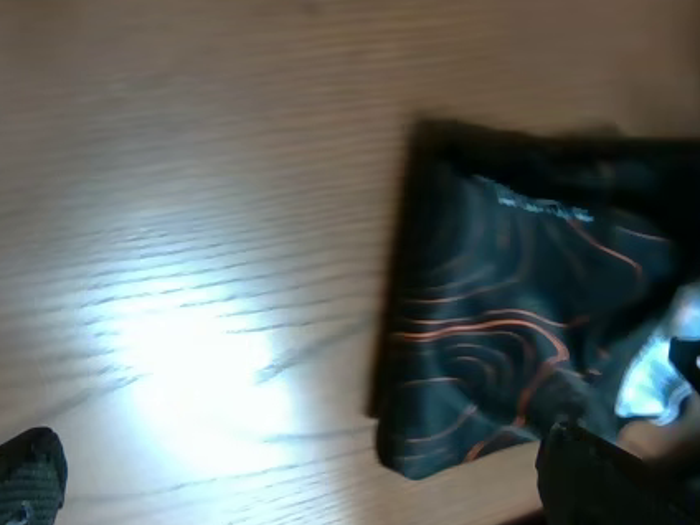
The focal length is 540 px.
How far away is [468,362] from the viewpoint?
0.28 meters

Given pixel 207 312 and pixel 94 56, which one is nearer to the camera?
pixel 94 56

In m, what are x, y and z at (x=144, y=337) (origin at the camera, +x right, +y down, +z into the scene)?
(-0.092, 0.034, 0.233)

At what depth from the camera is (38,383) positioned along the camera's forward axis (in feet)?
0.72

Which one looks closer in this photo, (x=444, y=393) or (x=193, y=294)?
(x=193, y=294)

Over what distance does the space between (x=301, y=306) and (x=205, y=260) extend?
5.4 cm

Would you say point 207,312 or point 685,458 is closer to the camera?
point 207,312

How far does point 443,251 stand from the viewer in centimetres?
25.5

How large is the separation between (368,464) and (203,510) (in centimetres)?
9.9

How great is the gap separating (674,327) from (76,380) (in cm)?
32.0

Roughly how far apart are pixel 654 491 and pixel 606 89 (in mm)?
261

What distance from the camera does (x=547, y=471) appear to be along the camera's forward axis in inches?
3.71

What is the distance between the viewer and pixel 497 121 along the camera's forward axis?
0.874 feet

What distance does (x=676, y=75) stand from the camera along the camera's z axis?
30.3 centimetres

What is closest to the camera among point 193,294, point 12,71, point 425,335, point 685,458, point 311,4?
point 12,71

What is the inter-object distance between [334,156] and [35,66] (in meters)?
0.12

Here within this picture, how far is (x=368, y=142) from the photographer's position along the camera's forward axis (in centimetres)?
24.2

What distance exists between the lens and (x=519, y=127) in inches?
10.76

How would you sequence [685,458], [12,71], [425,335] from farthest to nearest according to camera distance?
[685,458] → [425,335] → [12,71]

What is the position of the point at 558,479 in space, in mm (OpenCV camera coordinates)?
(34, 35, 90)

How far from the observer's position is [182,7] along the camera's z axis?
191mm

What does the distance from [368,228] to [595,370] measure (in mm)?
163

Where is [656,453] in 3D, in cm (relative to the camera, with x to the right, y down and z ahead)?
(24.2, 15.2, 44.5)
